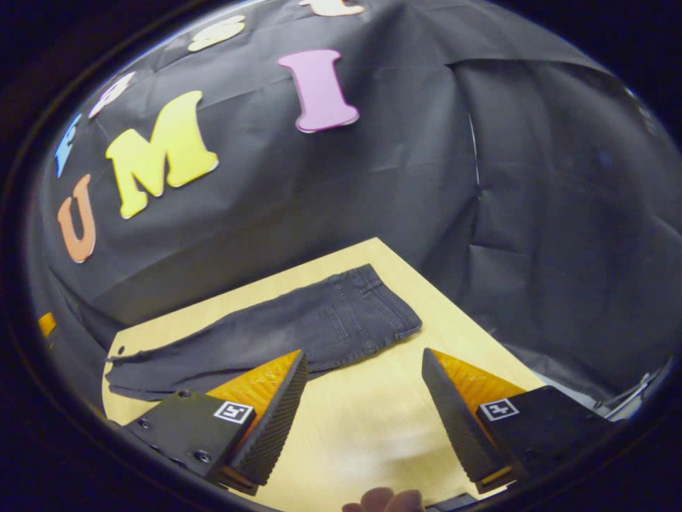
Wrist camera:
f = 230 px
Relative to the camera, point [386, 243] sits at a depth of 68.4 cm.
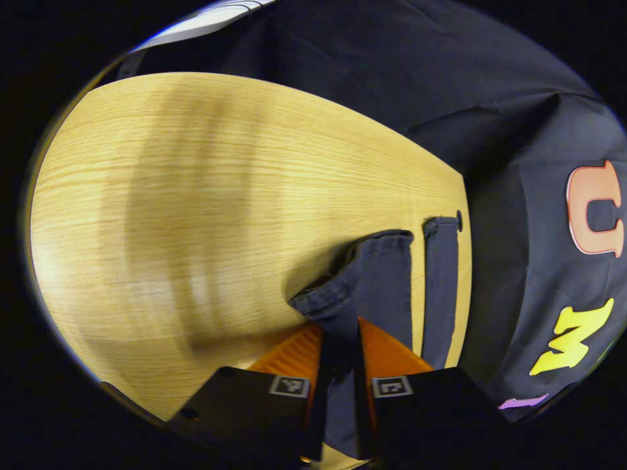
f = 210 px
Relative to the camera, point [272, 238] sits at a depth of 12.8 cm.
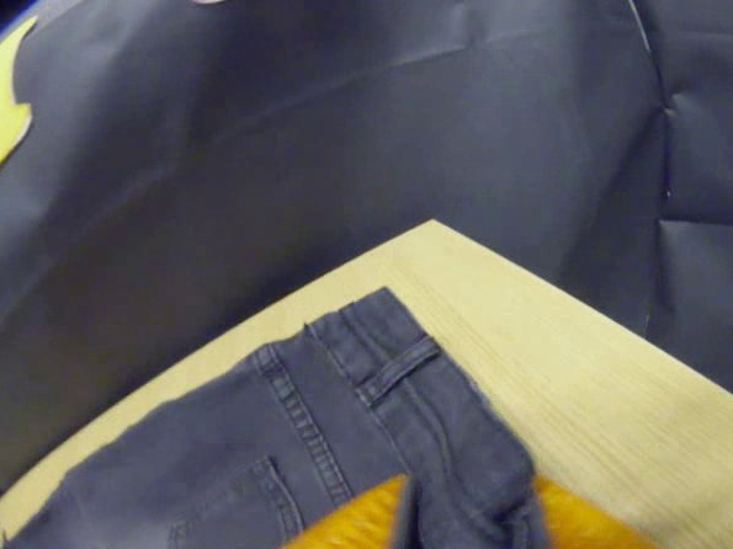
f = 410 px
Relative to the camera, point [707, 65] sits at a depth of 31.1 cm.
